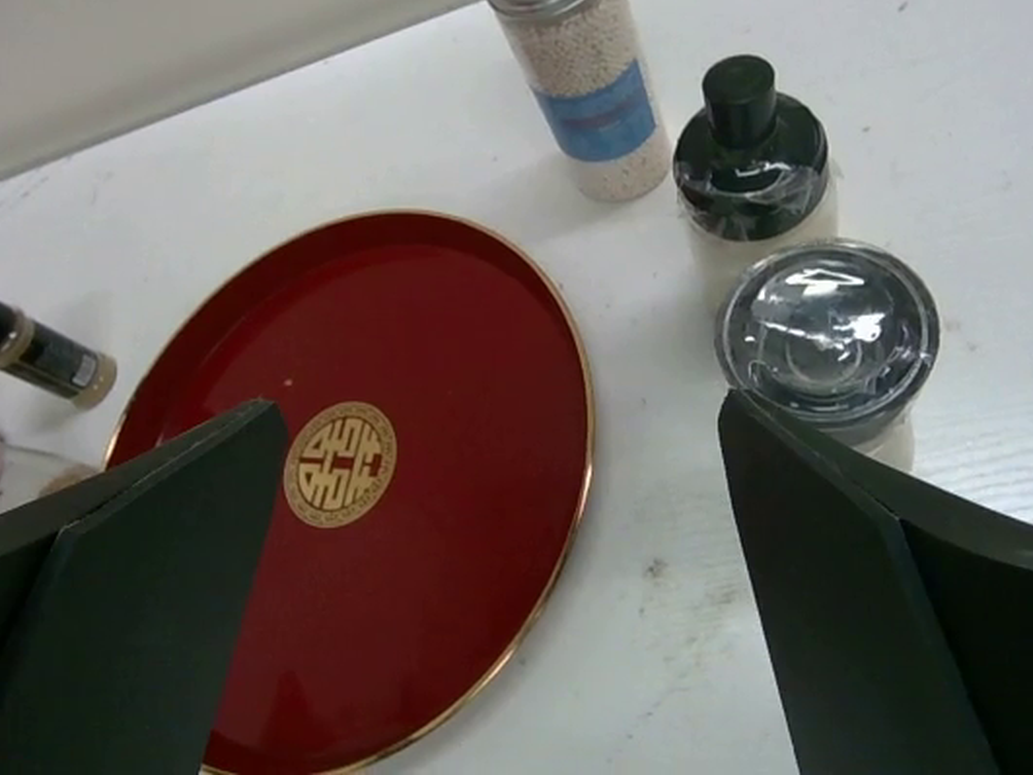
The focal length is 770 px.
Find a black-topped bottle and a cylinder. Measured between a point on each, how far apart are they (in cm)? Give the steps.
Black-topped bottle: at (749, 162), depth ~ 28.2 cm
Cylinder: at (580, 55), depth ~ 34.6 cm
Gap across the image ~ 8.4 cm
Depth gap = 34.6 - 28.2 = 6.4 cm
Total distance = sqrt(gap across the image**2 + depth gap**2) = sqrt(8.4**2 + 6.4**2) = 10.6 cm
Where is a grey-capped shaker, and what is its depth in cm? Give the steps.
Position in the image: (827, 337)
Opposite edges: (737, 283), (927, 378)
Size in pixels = sqrt((927 - 737)**2 + (378 - 283)**2) = 212 px
Physical size ~ 6.1 cm
Depth = focal length * physical size / size in pixels = 770 * 6.1 / 212 = 22.2 cm
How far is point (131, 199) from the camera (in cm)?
61.7
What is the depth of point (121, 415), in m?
0.462
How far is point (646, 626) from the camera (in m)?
0.327
